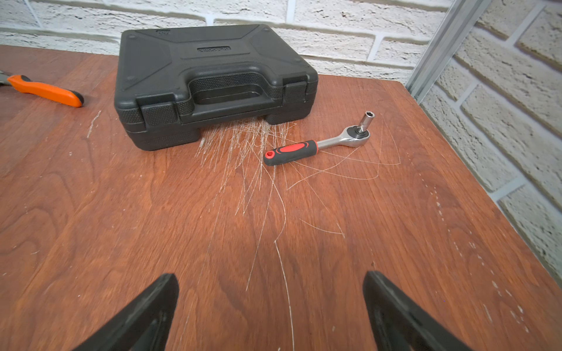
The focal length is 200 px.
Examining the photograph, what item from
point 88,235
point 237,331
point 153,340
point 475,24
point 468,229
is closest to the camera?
point 153,340

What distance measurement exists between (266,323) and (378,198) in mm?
156

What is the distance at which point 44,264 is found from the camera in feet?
0.491

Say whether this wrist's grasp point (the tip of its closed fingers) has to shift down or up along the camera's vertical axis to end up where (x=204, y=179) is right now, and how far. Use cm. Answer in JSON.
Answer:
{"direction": "up", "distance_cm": 4.5}

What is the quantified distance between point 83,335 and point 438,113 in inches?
22.26

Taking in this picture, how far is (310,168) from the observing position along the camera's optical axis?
0.225m

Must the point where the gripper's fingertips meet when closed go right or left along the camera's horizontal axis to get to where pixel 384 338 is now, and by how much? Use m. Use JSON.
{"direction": "right", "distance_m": 0.045}

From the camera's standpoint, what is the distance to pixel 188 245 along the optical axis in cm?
16.5

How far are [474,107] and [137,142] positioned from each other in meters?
0.504

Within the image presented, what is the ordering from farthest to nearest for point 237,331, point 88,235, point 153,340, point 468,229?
point 468,229, point 88,235, point 237,331, point 153,340

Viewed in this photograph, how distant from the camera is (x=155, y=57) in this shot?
0.726 feet

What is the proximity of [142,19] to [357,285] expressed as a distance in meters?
0.511

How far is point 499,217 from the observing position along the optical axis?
0.698ft

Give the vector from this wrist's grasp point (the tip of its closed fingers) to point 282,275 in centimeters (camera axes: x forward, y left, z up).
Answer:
(6.2, -0.6, -2.5)

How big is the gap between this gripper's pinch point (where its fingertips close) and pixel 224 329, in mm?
70

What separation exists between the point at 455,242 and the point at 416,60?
0.380 metres

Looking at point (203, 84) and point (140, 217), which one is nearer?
point (140, 217)

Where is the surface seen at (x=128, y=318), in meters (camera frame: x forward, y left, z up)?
(0.067, 0.049, -0.046)

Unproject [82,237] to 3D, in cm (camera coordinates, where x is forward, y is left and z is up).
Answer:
(16.4, 15.9, -5.0)

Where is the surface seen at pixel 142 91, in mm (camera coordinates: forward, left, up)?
(184, 123, 71)

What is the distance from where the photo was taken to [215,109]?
22.0 centimetres

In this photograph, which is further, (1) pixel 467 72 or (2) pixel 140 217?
(1) pixel 467 72

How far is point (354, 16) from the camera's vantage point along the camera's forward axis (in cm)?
36.3

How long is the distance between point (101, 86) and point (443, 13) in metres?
0.588

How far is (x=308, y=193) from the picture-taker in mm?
205

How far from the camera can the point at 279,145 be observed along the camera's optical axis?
9.57 inches

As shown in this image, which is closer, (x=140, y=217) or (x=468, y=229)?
(x=140, y=217)
